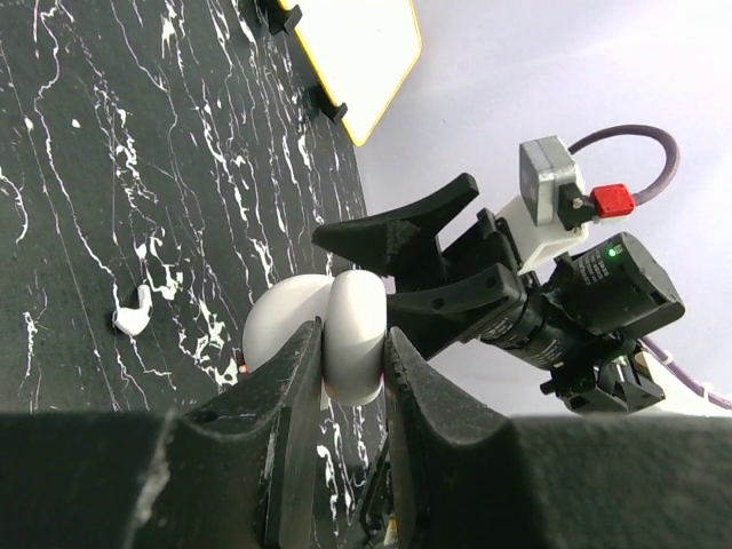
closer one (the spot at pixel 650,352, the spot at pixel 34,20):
the spot at pixel 34,20
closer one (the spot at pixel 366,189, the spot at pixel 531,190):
the spot at pixel 531,190
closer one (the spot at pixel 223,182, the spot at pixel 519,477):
the spot at pixel 519,477
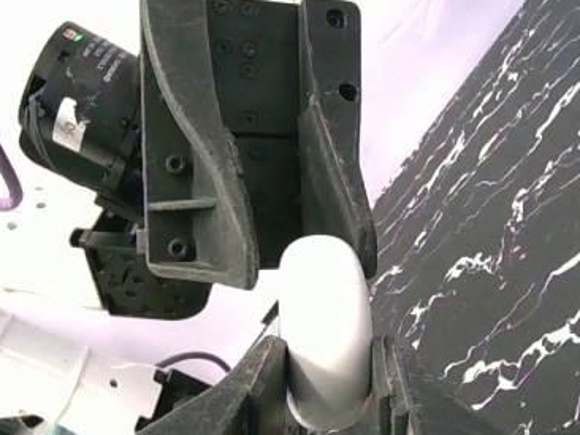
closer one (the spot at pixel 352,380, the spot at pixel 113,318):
the spot at pixel 352,380
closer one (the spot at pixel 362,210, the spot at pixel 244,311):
the spot at pixel 362,210
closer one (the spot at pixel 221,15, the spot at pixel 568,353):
the spot at pixel 221,15
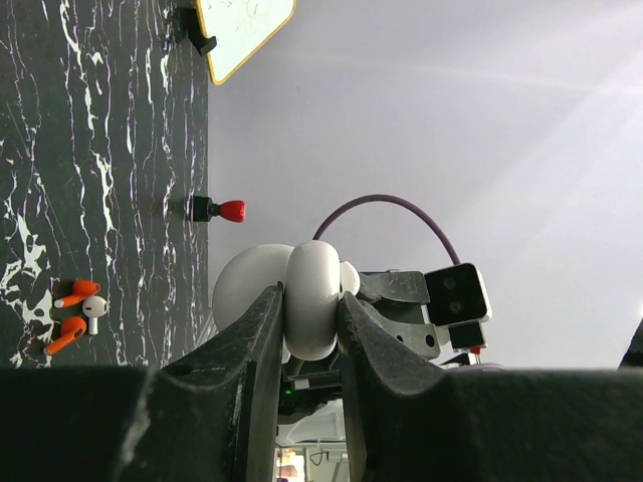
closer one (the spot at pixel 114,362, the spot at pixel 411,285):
the spot at pixel 411,285
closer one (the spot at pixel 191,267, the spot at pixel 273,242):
the spot at pixel 191,267
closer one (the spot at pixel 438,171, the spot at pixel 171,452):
the spot at pixel 171,452
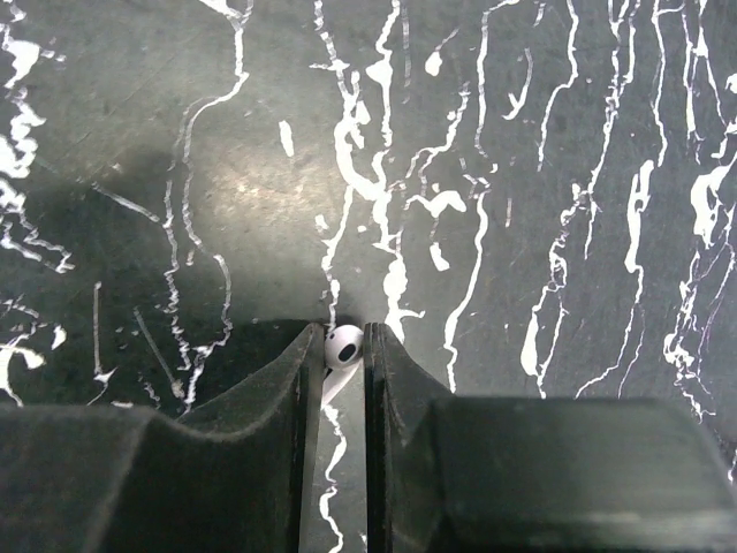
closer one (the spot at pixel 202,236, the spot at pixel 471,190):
the spot at pixel 202,236
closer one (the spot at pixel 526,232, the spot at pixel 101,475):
the spot at pixel 101,475
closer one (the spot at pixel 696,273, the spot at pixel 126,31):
the spot at pixel 126,31
